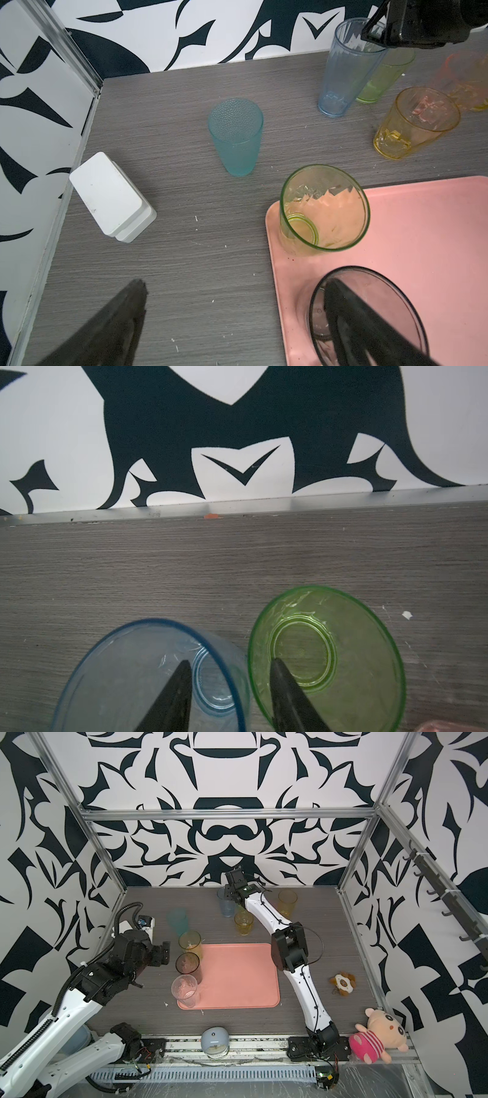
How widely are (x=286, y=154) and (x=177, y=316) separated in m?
0.306

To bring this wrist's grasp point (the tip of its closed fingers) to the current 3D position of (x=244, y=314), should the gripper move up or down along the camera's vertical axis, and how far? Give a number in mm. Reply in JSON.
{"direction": "down", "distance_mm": 124}

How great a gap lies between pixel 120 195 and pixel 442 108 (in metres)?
0.513

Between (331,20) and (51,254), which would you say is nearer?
(51,254)

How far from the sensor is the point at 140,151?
411mm

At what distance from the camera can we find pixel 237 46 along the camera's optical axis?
1.682 feet

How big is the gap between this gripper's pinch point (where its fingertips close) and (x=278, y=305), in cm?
23.8

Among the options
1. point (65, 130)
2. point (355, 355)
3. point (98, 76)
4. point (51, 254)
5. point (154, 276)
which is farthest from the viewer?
point (98, 76)

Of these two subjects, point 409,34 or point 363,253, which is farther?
point 363,253

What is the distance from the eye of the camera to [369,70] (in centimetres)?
32.3

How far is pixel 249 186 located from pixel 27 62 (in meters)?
0.494

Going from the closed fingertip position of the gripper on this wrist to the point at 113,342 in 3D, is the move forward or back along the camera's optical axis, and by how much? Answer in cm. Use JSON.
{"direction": "back", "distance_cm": 2.2}

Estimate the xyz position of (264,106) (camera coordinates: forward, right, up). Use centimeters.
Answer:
(44.6, 4.4, 15.8)

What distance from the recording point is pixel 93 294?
0.309 meters

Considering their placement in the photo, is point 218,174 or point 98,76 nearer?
point 218,174

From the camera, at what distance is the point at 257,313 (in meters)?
0.294

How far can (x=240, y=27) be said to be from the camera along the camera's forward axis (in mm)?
478

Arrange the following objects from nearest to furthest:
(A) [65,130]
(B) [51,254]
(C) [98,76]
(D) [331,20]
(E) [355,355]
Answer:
(E) [355,355], (B) [51,254], (A) [65,130], (D) [331,20], (C) [98,76]

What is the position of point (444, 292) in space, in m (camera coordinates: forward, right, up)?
(0.296, 0.269, -0.138)

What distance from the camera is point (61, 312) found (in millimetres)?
301

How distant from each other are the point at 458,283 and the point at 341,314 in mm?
341

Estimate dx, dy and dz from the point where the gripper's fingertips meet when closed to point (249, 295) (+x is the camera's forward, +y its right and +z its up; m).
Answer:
(0.207, 0.013, -0.105)

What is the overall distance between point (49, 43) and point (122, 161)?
0.312 m

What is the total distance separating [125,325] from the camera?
8.0 cm

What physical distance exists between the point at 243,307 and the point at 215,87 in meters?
0.422

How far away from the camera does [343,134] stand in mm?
410

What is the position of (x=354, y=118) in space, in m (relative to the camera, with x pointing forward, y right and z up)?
(0.423, 0.223, 0.122)
